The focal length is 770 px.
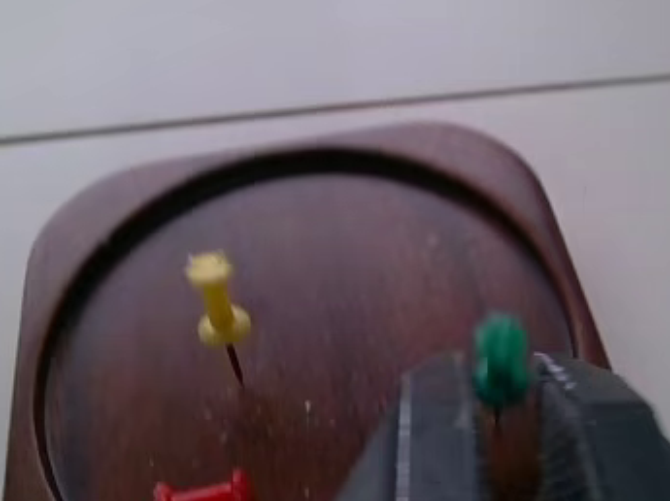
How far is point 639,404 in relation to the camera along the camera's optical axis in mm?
66

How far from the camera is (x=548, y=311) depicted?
0.146 meters

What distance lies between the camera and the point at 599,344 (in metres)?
0.136

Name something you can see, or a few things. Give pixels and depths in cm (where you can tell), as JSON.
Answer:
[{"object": "tray", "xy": [67, 317]}, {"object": "green pushpin", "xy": [500, 358], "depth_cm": 9.5}]

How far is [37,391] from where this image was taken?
5.55 inches

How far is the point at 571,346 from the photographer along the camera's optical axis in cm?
13.8

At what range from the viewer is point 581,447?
2.48 inches

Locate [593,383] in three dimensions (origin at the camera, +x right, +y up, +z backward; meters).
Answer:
(0.025, -0.013, -0.072)

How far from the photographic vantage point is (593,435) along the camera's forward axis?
6.2 centimetres

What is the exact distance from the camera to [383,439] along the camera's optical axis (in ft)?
0.209
